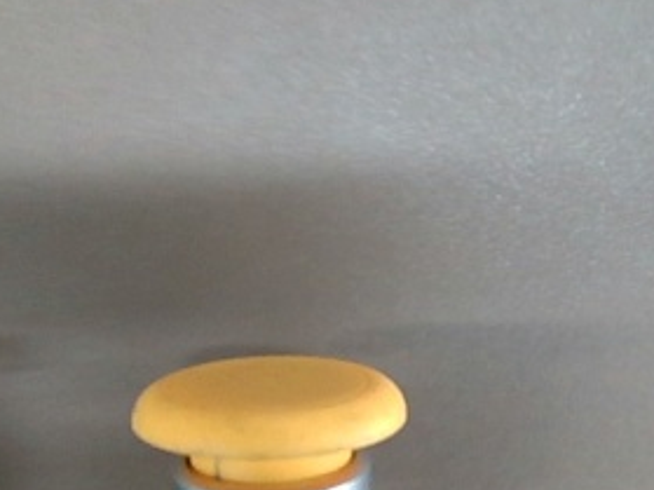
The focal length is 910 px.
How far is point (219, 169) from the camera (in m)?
0.169
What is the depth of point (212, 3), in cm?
16.3
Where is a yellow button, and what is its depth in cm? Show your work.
Position in the image: (251, 420)
Opposite edges: (132, 419), (404, 419)
Apparent size = 404 - 132 = 272 px
Real size ~ 4.0 cm
Depth = focal length * real size / apparent size = 910 * 4.0 / 272 = 13.4 cm
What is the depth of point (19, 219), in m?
0.169
